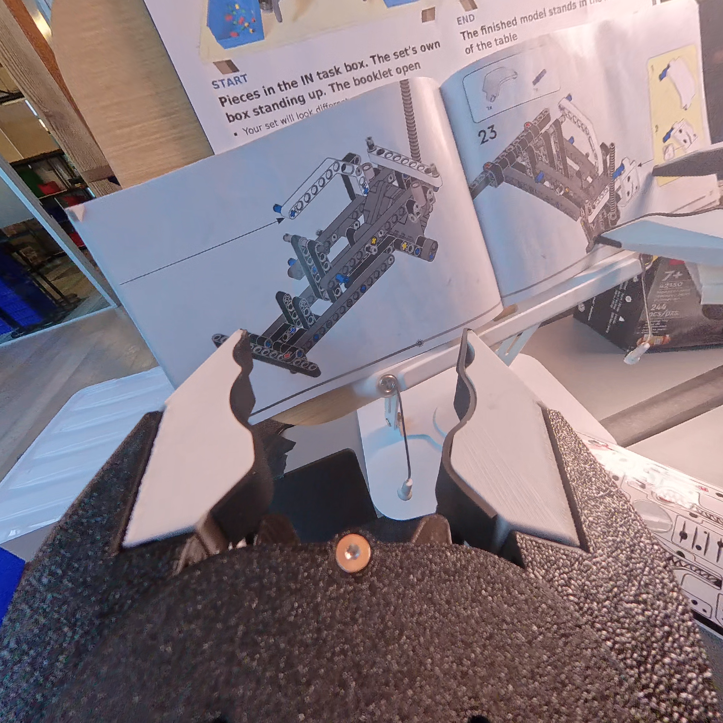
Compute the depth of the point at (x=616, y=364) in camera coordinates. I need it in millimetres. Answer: 339
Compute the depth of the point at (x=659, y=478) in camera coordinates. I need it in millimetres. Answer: 243
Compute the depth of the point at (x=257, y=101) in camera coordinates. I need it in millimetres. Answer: 143
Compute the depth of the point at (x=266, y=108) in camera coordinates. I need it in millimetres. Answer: 145
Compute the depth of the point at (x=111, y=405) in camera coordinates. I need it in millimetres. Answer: 974
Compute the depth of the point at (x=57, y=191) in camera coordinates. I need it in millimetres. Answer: 4476
